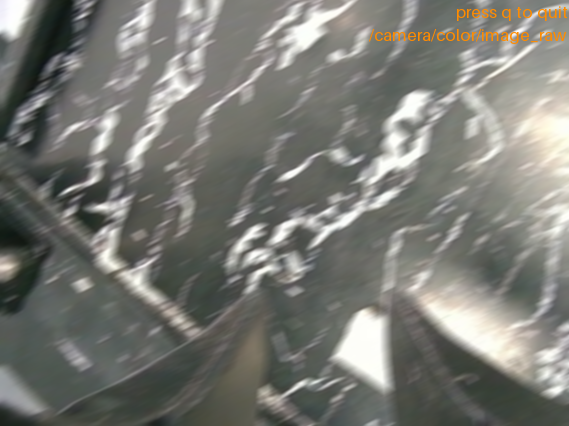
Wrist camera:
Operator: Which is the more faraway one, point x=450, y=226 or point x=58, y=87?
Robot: Point x=58, y=87.
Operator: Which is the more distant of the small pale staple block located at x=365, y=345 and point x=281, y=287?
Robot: Point x=281, y=287.
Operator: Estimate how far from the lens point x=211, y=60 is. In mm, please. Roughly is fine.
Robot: About 364 mm.
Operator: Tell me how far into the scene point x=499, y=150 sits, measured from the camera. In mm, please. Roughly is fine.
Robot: About 281 mm.
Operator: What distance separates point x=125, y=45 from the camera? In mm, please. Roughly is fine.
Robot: About 397 mm.
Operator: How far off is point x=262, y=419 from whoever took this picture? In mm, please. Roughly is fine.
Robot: About 348 mm.
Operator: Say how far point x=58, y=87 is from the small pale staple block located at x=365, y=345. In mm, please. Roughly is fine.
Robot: About 300 mm.
